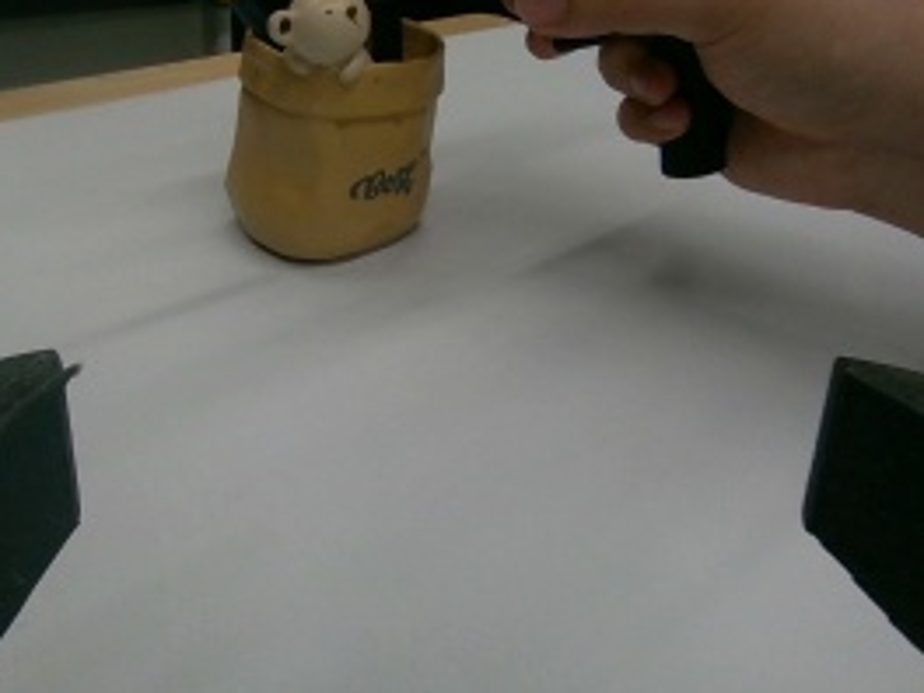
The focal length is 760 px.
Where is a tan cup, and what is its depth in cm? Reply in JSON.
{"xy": [330, 155], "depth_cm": 27.3}
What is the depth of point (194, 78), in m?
0.513
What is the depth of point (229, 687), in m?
0.164
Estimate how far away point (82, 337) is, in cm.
25.4
